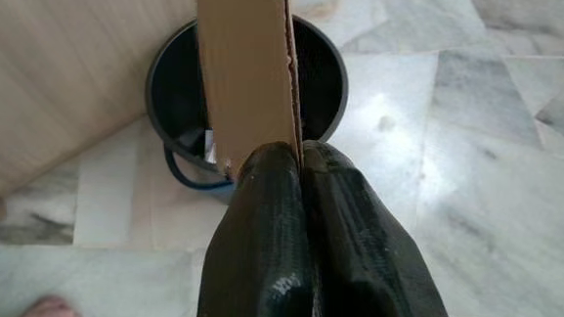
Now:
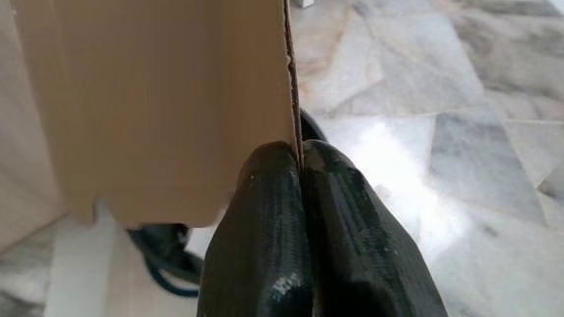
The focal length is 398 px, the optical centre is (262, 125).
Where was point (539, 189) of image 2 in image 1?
[536, 117]
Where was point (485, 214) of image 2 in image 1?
[485, 140]
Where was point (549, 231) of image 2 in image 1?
[546, 154]
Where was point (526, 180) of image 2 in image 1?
[524, 109]
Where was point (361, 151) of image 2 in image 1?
[367, 86]
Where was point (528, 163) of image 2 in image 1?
[527, 95]
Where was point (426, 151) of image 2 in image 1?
[430, 85]
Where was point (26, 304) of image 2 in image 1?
[57, 225]
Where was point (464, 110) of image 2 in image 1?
[466, 47]
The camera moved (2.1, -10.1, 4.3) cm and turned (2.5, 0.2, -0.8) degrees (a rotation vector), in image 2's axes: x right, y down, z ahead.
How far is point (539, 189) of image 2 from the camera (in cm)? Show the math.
Same point in image 1: (536, 117)
Lens distortion: small
With the camera's turn undone = (536, 117) rotated by (-2.5, -0.2, 0.8) degrees = (534, 138)
Disparity in y = 138 − 189 = -51 px
Pixels from centre = 138 − 125 = 13 px
Depth = (focal length × move down − pixels from centre × move ahead) ÷ disparity = (398 × (-10.1) − 13 × 4.3) ÷ (-51) = (-4019.8 − 55.9) ÷ (-51) = -4075.7 ÷ (-51) = 79.9 cm
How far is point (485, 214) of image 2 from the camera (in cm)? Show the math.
Same point in image 1: (485, 140)
Lens distortion: small
With the camera's turn undone = (485, 140) rotated by (-2.5, -0.2, 0.8) degrees = (483, 160)
Disparity in y = 160 − 214 = -54 px
Pixels from centre = 160 − 125 = 35 px
Depth = (focal length × move down − pixels from centre × move ahead) ÷ disparity = (398 × (-10.1) − 35 × 4.3) ÷ (-54) = (-4019.8 − 150.5) ÷ (-54) = -4170.3 ÷ (-54) = 77.2 cm
